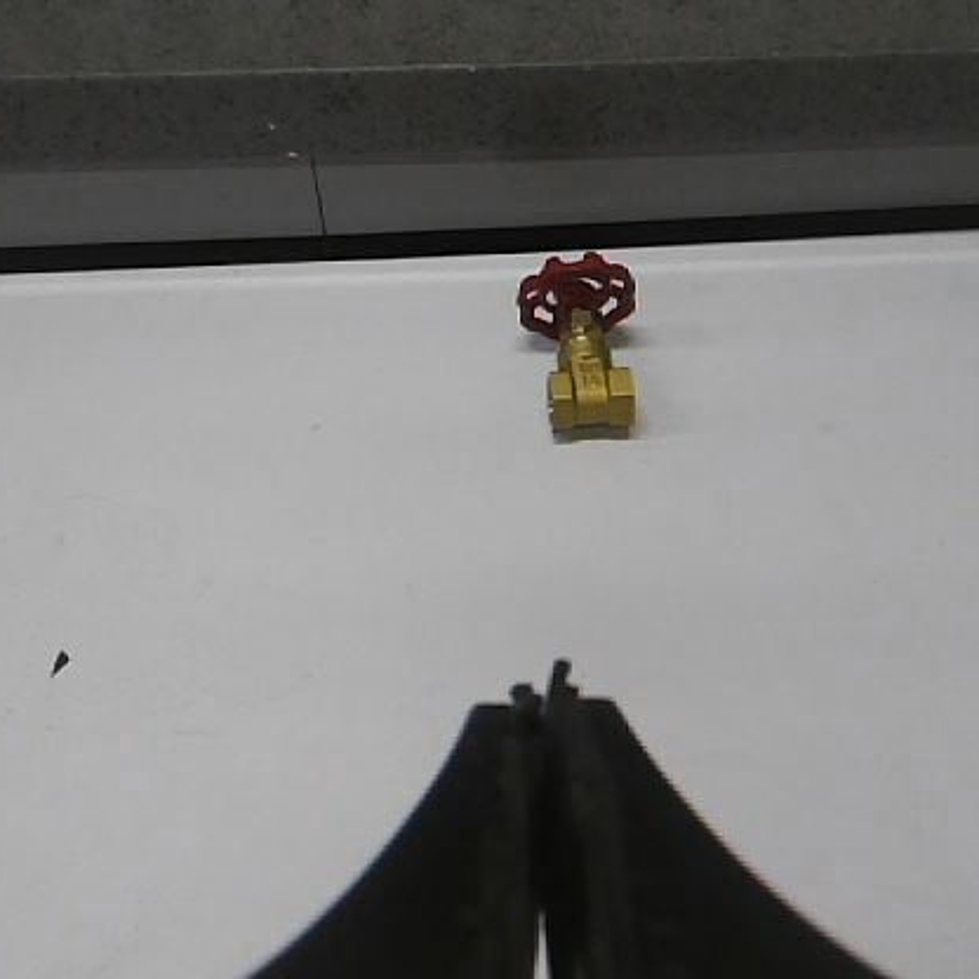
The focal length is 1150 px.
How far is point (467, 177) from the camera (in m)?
0.533
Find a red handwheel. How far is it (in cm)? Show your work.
Pixel: (594, 283)
Opposite edges: (518, 302), (634, 287)
Apparent span = √((634 - 518)² + (302 - 287)²) = 117 px
Physical span ≈ 5.0 cm
Depth = focal length × physical span / apparent span = 1150 × 5.0 / 117 = 49.1 cm
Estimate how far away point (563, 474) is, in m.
0.463
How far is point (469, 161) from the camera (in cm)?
52.5
